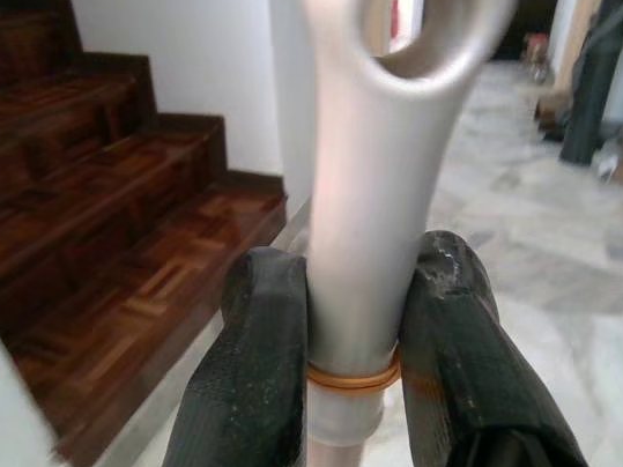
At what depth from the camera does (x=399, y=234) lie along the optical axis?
7.5cm

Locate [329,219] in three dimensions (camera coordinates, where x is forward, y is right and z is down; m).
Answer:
(0.076, 0.003, -0.002)

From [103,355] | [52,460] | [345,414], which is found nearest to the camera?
[345,414]

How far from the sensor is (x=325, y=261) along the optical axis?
0.081m

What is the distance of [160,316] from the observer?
0.953 m

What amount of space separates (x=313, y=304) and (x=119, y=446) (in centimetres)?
89.7

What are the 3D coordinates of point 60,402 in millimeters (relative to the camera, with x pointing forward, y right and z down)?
(789, -422, 285)

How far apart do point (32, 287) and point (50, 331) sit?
90mm

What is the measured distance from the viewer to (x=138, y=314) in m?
0.955

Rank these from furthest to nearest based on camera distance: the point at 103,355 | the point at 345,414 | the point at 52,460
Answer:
the point at 103,355, the point at 52,460, the point at 345,414

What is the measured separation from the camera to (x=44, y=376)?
82.9 cm

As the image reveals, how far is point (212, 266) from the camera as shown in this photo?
1099 mm

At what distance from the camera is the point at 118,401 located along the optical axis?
32.11 inches

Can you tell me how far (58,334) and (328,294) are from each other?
38.32 inches

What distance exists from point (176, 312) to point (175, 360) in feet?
0.313

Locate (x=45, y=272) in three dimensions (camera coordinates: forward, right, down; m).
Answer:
(0.923, -0.518, 0.076)

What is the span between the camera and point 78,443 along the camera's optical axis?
75.1 cm

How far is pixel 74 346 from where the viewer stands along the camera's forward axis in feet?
2.894

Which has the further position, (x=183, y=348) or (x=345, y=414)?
(x=183, y=348)
